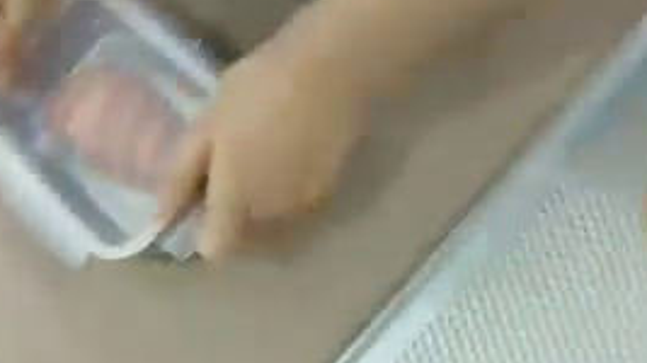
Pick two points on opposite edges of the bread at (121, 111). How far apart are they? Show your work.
Real size: about 6.7 cm
Edge pixels: (93, 168), (137, 81)
Size in pixels = sqrt((137 - 93)^2 + (168 - 81)^2) = 97 px
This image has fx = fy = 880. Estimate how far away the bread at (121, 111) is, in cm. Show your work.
Depth = focal length * real size / size in pixels = 880 * 6.7 / 97 = 60.8 cm
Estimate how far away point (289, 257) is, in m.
0.567
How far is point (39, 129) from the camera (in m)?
0.592
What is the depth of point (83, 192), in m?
0.579
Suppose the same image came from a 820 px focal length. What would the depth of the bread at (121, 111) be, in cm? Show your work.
Depth = focal length * real size / size in pixels = 820 * 6.7 / 97 = 56.6 cm
